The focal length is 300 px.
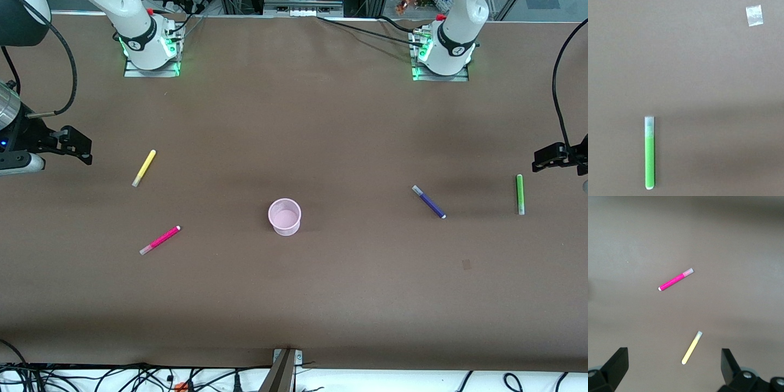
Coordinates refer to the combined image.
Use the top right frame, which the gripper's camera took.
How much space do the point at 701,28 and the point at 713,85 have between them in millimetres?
95

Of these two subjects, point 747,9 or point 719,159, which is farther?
point 719,159

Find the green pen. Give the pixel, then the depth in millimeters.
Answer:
(649, 152), 542 millimeters

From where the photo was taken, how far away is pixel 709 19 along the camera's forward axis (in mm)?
492

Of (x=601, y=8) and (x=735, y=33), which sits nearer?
(x=735, y=33)

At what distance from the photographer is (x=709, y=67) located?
504 millimetres

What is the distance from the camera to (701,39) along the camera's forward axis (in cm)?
50.0

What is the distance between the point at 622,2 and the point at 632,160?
0.266 m

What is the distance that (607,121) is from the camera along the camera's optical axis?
55.2 cm

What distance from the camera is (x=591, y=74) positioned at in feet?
1.789

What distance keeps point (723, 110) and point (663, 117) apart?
0.103 m

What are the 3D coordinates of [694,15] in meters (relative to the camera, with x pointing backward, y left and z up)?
(-0.497, -0.015, 0.132)

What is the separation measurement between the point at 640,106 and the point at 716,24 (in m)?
0.187

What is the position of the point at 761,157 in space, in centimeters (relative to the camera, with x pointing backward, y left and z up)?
(-50.8, -13.0, -10.4)

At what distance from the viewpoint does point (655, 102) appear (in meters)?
0.530

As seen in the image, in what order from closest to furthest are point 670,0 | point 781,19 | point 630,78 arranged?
point 781,19, point 670,0, point 630,78

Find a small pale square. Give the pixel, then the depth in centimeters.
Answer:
(754, 16), 47.7 centimeters

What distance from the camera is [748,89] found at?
1.627 ft

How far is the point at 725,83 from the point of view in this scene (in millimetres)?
502
